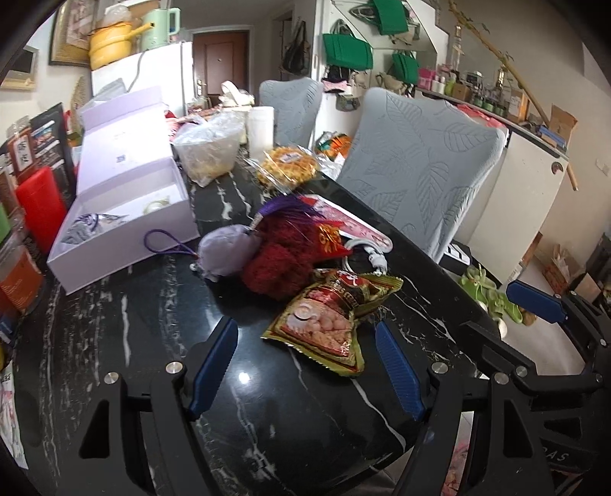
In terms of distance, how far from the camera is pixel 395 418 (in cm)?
14.0

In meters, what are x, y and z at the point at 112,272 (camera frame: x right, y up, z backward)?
(-0.249, -0.019, -0.230)

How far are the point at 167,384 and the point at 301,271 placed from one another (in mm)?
154

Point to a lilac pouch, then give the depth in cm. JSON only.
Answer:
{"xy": [225, 252], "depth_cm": 18.7}

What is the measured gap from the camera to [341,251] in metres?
0.246

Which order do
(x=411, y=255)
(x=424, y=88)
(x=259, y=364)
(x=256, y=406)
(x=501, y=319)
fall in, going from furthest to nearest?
(x=424, y=88)
(x=501, y=319)
(x=411, y=255)
(x=259, y=364)
(x=256, y=406)

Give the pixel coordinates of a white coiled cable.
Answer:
[370, 248]

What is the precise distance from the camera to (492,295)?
112.3 centimetres

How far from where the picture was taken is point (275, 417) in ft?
0.464

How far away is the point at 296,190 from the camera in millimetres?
391

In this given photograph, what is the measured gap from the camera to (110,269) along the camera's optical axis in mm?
225

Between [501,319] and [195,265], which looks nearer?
[195,265]

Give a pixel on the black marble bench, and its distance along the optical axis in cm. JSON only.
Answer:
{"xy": [134, 335], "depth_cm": 17.6}

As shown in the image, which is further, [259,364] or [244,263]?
[244,263]

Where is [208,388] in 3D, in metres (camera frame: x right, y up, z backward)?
(-0.036, -0.048, -0.072)

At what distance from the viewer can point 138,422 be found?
54mm

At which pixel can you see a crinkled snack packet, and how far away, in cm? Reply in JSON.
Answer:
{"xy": [328, 324], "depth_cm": 16.7}

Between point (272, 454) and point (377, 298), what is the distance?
14.9 cm

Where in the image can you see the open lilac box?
[126, 213]

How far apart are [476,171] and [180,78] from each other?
3.942ft

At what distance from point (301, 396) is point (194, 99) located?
3.342ft

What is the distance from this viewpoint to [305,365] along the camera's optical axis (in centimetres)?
17.5
